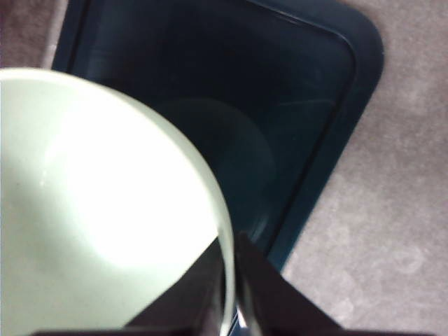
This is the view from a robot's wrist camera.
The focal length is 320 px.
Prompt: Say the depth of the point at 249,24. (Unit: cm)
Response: 15.1 cm

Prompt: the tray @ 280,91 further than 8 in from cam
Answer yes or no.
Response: no

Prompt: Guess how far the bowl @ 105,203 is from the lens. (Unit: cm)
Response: 15.4 cm

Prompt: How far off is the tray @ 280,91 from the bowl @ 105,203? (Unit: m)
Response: 0.100 m

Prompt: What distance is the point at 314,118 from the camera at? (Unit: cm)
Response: 15.0 cm

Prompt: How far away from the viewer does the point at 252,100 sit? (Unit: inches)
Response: 6.1 in

